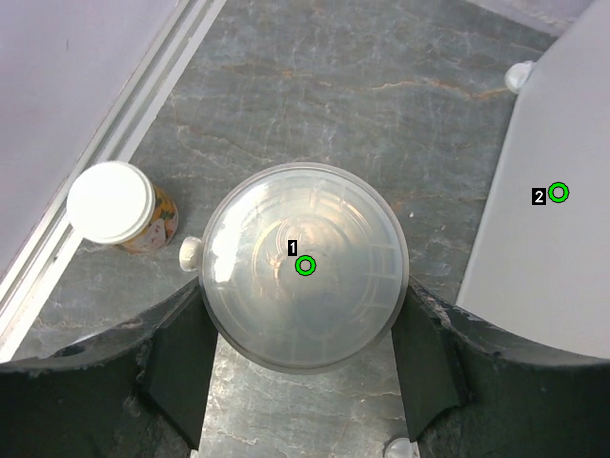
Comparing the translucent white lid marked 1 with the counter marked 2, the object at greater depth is the counter.
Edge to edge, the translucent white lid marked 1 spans 67 mm.
